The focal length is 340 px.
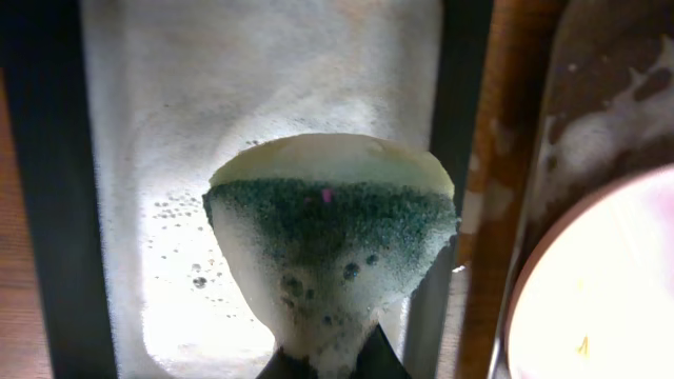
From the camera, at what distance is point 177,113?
0.571 ft

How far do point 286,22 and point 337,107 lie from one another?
0.047 metres

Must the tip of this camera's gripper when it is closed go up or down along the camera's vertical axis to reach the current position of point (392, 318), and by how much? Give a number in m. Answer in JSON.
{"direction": "down", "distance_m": 0.042}

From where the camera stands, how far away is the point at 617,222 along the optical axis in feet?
0.620

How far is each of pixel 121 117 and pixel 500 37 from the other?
0.197 metres

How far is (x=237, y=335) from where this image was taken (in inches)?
8.00

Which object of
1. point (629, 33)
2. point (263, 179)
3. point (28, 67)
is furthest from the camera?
point (629, 33)

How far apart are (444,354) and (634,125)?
16.7 cm

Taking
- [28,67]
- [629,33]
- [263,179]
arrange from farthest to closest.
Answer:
[629,33], [28,67], [263,179]

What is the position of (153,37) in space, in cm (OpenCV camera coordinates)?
(-9.0, -7.5, 16.5)

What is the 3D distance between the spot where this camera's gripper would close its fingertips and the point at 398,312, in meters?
0.117

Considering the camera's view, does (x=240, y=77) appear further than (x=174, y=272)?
No

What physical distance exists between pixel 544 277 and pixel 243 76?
198 millimetres

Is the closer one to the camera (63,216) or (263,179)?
(263,179)

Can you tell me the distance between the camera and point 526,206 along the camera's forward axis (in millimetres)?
187

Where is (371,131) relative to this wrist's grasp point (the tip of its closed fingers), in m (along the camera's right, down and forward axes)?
(0.018, -0.064, 0.081)

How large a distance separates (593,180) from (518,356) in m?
0.111

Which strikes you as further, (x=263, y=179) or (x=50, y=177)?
(x=50, y=177)

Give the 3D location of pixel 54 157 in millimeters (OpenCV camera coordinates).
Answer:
(-132, -15, 157)

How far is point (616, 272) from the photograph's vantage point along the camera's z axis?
7.76 inches

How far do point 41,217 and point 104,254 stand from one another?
0.145 ft

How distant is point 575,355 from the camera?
210mm

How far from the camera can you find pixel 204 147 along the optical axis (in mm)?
178

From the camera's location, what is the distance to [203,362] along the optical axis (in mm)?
207

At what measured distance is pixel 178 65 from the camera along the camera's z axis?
0.169 meters

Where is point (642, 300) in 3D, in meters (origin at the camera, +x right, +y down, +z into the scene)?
(0.182, 0.066, 0.202)

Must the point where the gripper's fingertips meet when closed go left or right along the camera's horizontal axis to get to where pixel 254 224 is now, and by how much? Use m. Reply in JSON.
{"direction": "left", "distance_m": 0.017}
